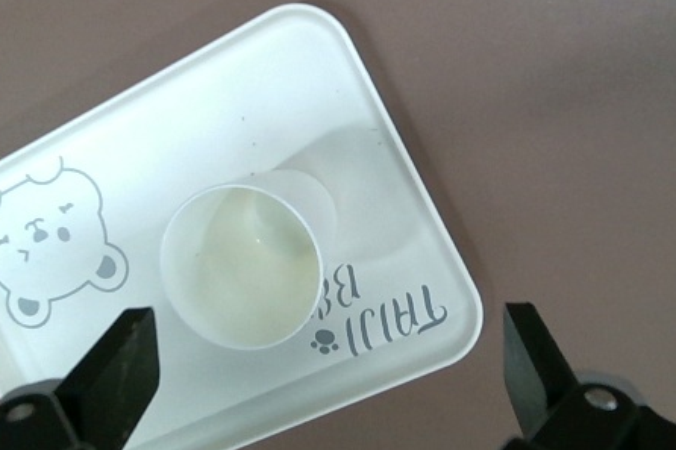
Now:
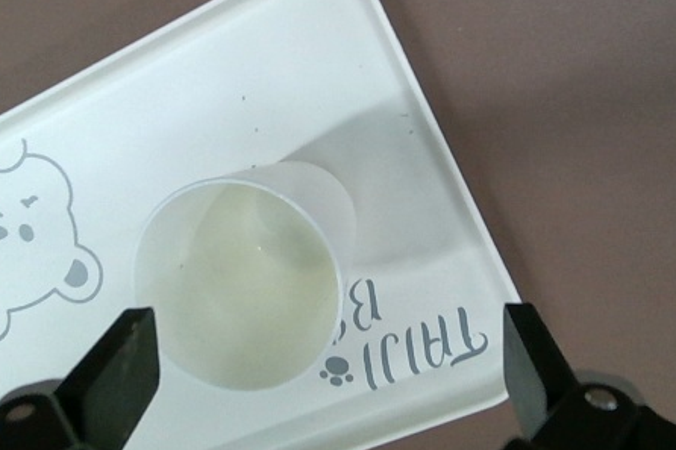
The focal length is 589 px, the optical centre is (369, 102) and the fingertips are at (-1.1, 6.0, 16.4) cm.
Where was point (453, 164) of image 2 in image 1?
[414, 170]
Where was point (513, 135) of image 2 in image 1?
[461, 144]
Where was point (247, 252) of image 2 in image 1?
[249, 243]
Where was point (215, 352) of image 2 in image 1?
[227, 321]
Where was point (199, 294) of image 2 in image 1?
[211, 278]
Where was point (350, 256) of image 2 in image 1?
[332, 246]
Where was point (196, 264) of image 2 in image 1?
[208, 253]
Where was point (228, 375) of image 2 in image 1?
[237, 336]
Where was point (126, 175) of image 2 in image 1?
[147, 184]
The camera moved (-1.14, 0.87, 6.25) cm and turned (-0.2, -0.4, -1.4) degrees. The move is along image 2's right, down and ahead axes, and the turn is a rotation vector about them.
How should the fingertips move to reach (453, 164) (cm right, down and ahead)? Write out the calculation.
Match in image 1: (414, 170)
Lens distortion: small
Without the rotation = (414, 170) rotated by (0.2, 0.4, 1.4) degrees = (416, 169)
Shift in x = 416 - 453 = -37 px
Pixels from centre = 416 - 369 = 47 px
Depth = (focal length · move right - pixels from centre · move ahead) / shift = (589 · (-1.14) - 47 · 6.25) / (-37) = (-671.46 - 293.75) / (-37) = -965.21 / (-37) = 26.1 cm
Right of the camera = (x - centre x) · depth / focal length = (453 - 369) · 26.1 / 589 = 3.7 cm
Down from the camera = (y - centre y) · depth / focal length = (164 - 102) · 26.1 / 589 = 2.7 cm
From the fingertips = (right, down, depth) - fingertips = (3.7, 2.7, 26.1) - (-1.1, 6.0, 16.4) = (4.8, -3.3, 9.7) cm
Would the fingertips close on that exact spot? no
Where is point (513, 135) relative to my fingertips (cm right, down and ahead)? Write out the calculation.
Match in image 1: (461, 144)
Lens distortion: small
Without the rotation = (461, 144) rotated by (0.2, 0.4, 1.4) degrees = (464, 144)
Shift in x = 464 - 513 = -49 px
Pixels from centre = 464 - 369 = 95 px
Depth = (focal length · move right - pixels from centre · move ahead) / shift = (589 · (-1.14) - 95 · 6.25) / (-49) = (-671.46 - 593.75) / (-49) = -1265.21 / (-49) = 25.8 cm
Right of the camera = (x - centre x) · depth / focal length = (513 - 369) · 25.8 / 589 = 6.3 cm
Down from the camera = (y - centre y) · depth / focal length = (135 - 102) · 25.8 / 589 = 1.4 cm
From the fingertips = (right, down, depth) - fingertips = (6.3, 1.4, 25.8) - (-1.1, 6.0, 16.4) = (7.4, -4.6, 9.4) cm
Would the fingertips close on that exact spot? no
